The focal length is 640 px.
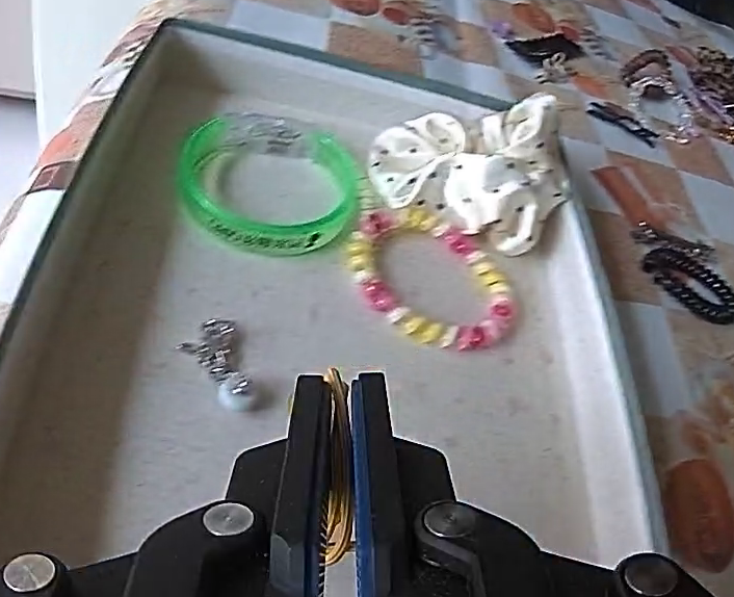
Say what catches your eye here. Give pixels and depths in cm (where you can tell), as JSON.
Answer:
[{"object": "grey tray", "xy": [599, 311], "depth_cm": 25.0}, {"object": "gold bangle", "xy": [340, 468]}, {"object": "white dotted scrunchie", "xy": [477, 167], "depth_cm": 27.3}, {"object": "green bangle", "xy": [269, 193]}, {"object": "small silver charm", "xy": [223, 365], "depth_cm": 21.2}]

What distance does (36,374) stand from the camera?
189 mm

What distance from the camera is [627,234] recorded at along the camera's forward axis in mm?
342

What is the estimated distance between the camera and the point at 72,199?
8.10 inches

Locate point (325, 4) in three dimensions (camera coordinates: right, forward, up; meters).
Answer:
(-0.028, 0.410, 0.202)

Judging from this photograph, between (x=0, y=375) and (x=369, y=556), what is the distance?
13.4 cm

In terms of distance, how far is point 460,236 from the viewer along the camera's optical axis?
0.28 m

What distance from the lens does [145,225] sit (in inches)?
9.59

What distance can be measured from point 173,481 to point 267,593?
0.404 feet

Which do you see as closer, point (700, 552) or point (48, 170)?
point (700, 552)

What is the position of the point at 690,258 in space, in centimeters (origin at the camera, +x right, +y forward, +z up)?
(18.8, 33.9, 1.9)

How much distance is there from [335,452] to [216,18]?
330 millimetres

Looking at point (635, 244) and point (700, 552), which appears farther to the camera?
point (635, 244)

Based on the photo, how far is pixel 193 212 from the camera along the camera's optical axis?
0.806 ft

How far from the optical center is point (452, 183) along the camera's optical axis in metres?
0.28

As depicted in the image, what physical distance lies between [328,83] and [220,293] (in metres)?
0.14

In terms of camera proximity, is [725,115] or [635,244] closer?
[635,244]

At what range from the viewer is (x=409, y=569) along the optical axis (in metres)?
0.08
